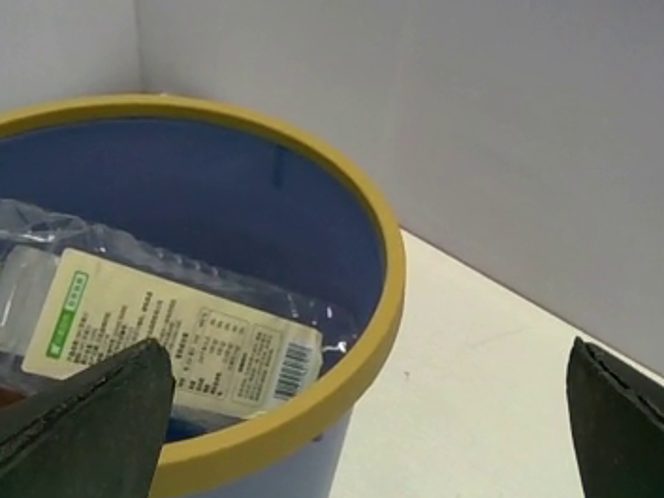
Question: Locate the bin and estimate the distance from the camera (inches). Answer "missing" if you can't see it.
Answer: 363,218, 15 inches

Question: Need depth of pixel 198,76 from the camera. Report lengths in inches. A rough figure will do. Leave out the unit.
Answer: 36

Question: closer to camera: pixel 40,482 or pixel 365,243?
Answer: pixel 40,482

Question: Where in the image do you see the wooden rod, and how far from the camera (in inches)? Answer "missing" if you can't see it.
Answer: missing

